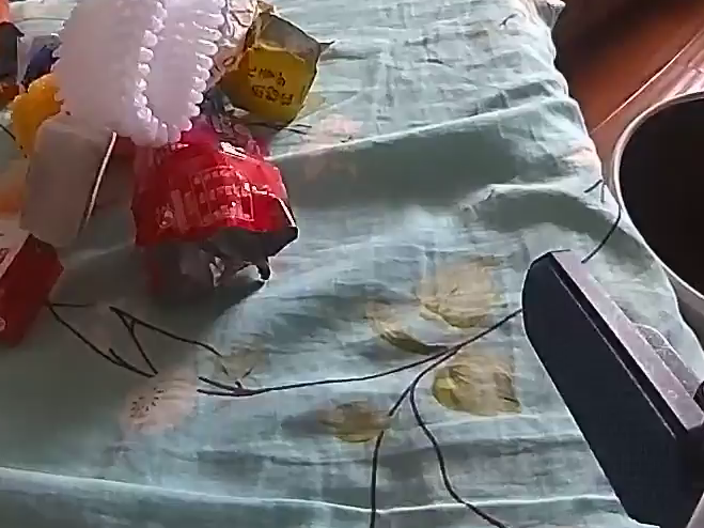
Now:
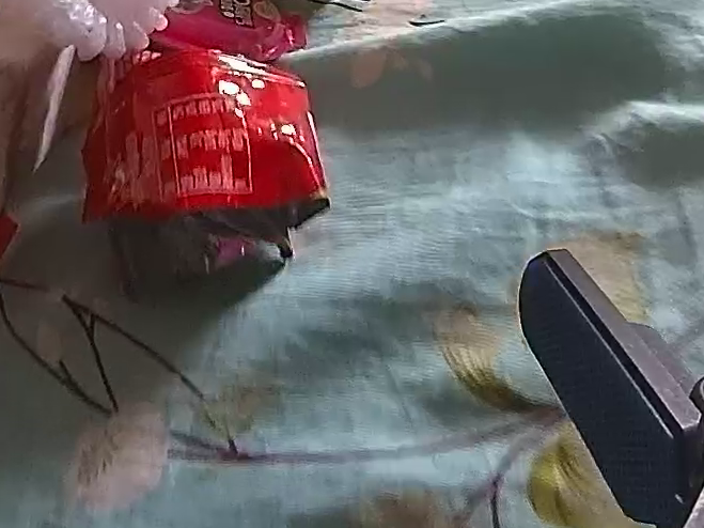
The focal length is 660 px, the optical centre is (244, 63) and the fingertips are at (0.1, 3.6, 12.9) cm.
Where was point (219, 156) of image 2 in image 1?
[235, 200]
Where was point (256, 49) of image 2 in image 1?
[242, 150]
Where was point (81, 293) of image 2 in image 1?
[124, 304]
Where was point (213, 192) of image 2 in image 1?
[234, 220]
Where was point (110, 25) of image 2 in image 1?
[159, 124]
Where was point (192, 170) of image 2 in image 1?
[220, 207]
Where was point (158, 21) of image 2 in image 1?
[186, 125]
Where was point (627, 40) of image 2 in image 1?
[489, 146]
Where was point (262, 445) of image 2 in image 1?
[258, 384]
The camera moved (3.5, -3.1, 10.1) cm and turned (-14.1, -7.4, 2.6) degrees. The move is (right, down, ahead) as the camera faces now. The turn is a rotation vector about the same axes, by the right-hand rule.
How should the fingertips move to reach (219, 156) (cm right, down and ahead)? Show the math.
Match in image 1: (235, 200)
Lens distortion: small
Without the rotation = (235, 200) rotated by (14.1, 7.4, -2.6) degrees = (323, 34)
Shift in y = 34 - 156 = -122 px
Pixels from centre = 34 - 63 = -29 px
Depth = (focal length * move down - pixels from centre * move ahead) / shift = (660 * (-3.1) - (-29) * 10.1) / (-122) = (-2046 - (-292.9)) / (-122) = -1753.1 / (-122) = 14.4 cm
Right of the camera = (x - centre x) * depth / focal length = (219 - 244) * 14.4 / 660 = -0.5 cm
Down from the camera = (y - centre y) * depth / focal length = (156 - 63) * 14.4 / 660 = 2.0 cm
Offset = (right, down, depth) - fingertips = (-0.5, 2.0, 14.4) - (0.1, 3.6, 12.9) = (-0.6, -1.6, 1.5) cm
Between the fingers? no
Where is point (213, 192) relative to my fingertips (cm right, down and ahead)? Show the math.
Match in image 1: (234, 220)
Lens distortion: small
Without the rotation = (234, 220) rotated by (14.1, 7.4, -2.6) degrees = (322, 53)
Shift in y = 53 - 192 = -139 px
Pixels from centre = 53 - 63 = -10 px
Depth = (focal length * move down - pixels from centre * move ahead) / shift = (660 * (-3.1) - (-10) * 10.1) / (-139) = (-2046 - (-101)) / (-139) = -1945 / (-139) = 14.0 cm
Right of the camera = (x - centre x) * depth / focal length = (213 - 244) * 14.0 / 660 = -0.7 cm
Down from the camera = (y - centre y) * depth / focal length = (192 - 63) * 14.0 / 660 = 2.7 cm
Offset = (right, down, depth) - fingertips = (-0.7, 2.7, 14.0) - (0.1, 3.6, 12.9) = (-0.8, -0.9, 1.1) cm
Between the fingers? maybe
